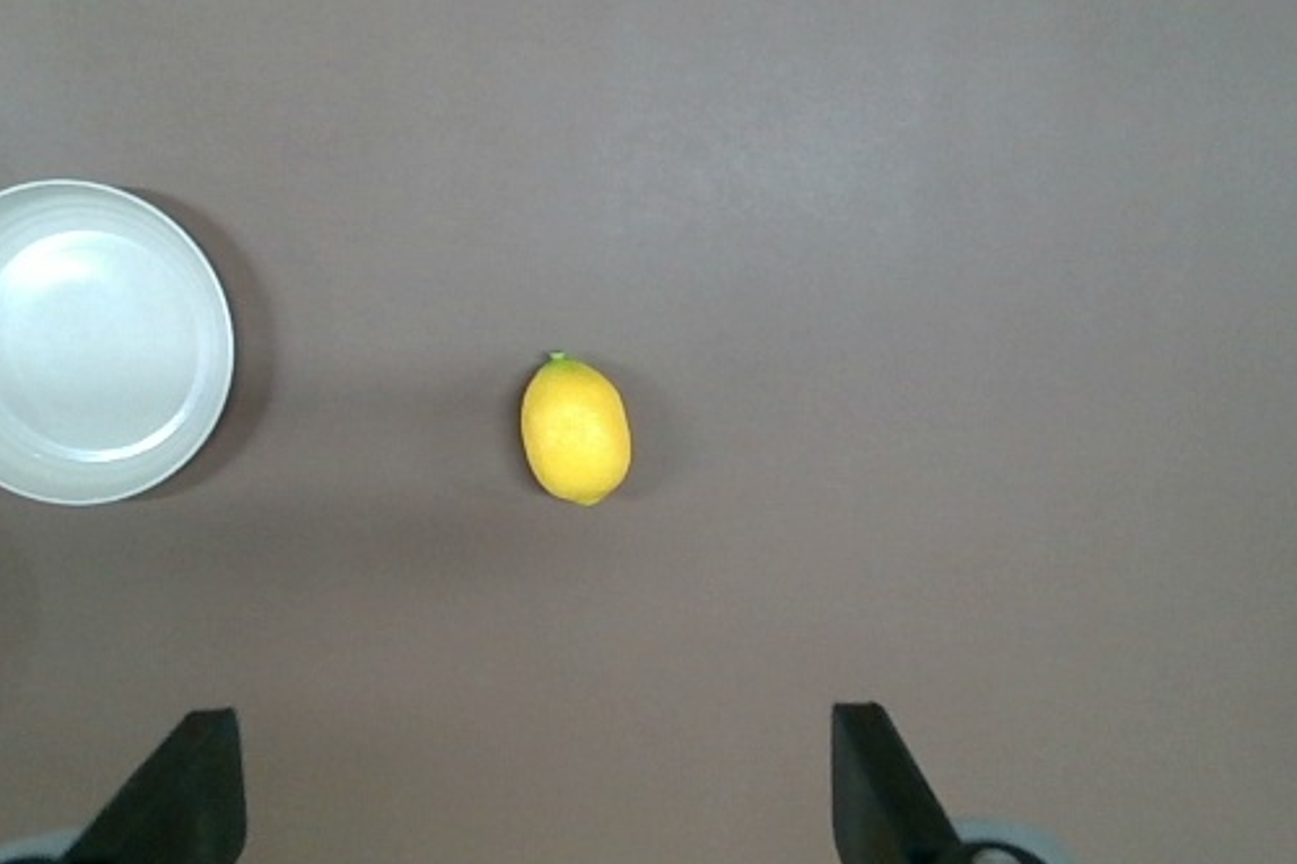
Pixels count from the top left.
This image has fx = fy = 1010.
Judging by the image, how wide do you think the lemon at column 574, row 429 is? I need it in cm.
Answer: The width across the lemon at column 574, row 429 works out to 6.6 cm.
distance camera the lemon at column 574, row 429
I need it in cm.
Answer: Looking through the camera, the lemon at column 574, row 429 is about 57.9 cm away.
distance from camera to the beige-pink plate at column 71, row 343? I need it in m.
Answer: The estimated depth of the beige-pink plate at column 71, row 343 from the camera is 0.623 m.
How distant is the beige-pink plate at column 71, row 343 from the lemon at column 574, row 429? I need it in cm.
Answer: The Euclidean distance from the lemon at column 574, row 429 to the beige-pink plate at column 71, row 343 measures 32.2 cm.
